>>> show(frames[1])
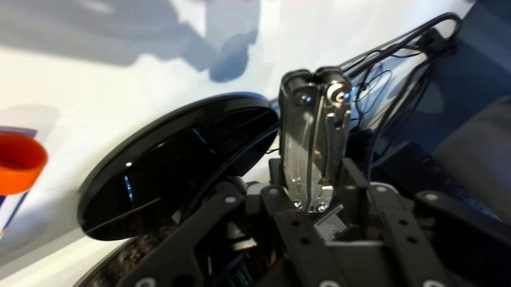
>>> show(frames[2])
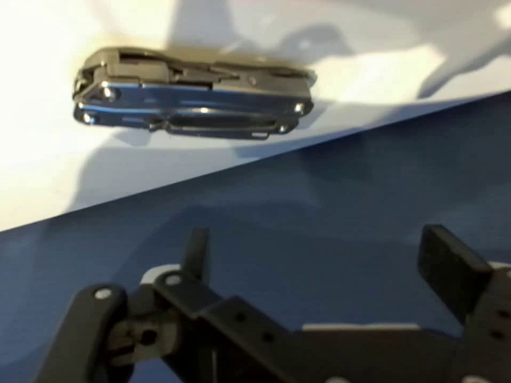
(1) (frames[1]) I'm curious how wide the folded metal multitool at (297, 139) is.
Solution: I'd say 34 mm.
